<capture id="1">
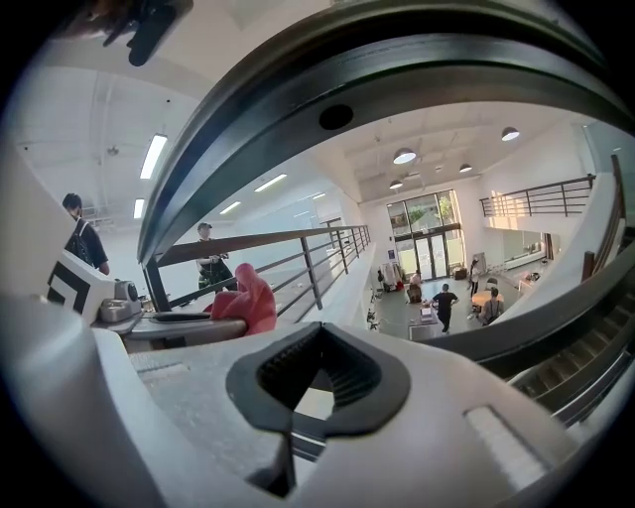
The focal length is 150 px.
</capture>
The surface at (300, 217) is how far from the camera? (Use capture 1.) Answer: 480 cm
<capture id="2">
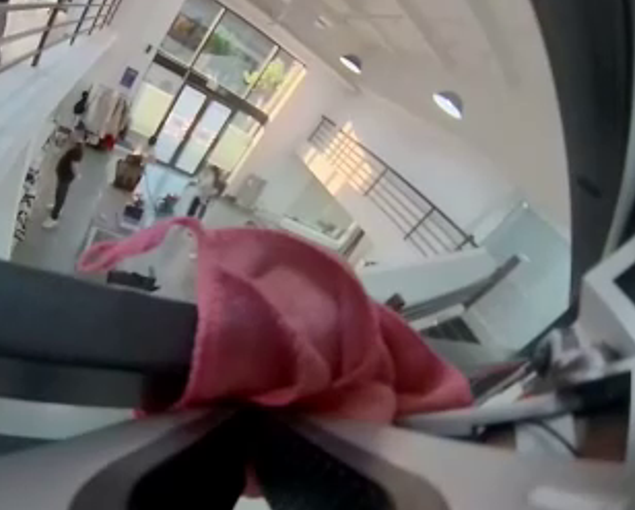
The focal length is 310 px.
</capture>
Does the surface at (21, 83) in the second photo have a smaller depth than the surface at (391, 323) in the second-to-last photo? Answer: yes
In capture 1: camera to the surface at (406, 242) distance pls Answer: 644 cm
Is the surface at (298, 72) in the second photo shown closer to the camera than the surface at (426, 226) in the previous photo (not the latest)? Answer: no
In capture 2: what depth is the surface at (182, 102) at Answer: 616 cm
